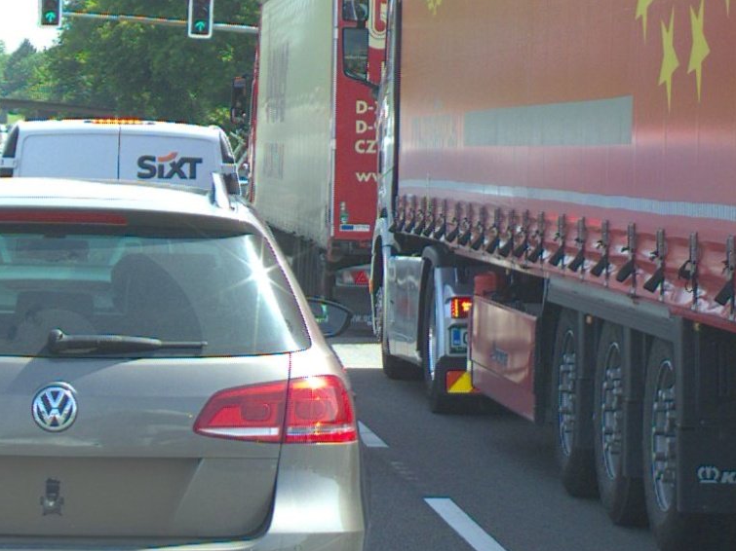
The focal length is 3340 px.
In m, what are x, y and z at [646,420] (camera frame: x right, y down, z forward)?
(1.19, 0.62, 14.37)

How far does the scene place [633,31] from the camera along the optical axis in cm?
1441

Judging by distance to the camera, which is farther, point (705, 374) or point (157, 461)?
point (705, 374)

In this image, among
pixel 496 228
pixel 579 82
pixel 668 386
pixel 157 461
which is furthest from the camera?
pixel 496 228

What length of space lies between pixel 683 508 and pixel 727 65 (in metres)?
2.07

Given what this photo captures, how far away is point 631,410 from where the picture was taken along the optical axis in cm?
1477

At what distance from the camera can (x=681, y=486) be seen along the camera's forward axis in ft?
44.3

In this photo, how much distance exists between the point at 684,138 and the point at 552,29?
4208 mm

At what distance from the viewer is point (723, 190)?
39.6ft

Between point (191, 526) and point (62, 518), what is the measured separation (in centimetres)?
33

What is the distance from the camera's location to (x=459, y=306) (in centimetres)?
2165

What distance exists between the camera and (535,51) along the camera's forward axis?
17.8 m

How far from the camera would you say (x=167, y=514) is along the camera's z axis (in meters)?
8.46

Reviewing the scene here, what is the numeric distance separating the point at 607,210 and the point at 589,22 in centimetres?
108

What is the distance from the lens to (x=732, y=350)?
12628mm

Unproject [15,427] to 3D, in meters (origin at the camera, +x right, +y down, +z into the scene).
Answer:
(-0.89, 0.38, 8.39)

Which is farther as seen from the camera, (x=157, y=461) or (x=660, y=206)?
(x=660, y=206)

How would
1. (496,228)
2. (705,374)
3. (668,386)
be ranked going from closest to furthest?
1. (705,374)
2. (668,386)
3. (496,228)

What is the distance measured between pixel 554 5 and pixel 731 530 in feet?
15.2

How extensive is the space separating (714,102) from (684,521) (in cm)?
177

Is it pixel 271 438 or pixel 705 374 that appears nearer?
pixel 271 438

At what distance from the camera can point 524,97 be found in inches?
717

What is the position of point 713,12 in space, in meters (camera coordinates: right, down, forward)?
(1.28, -0.97, 12.50)
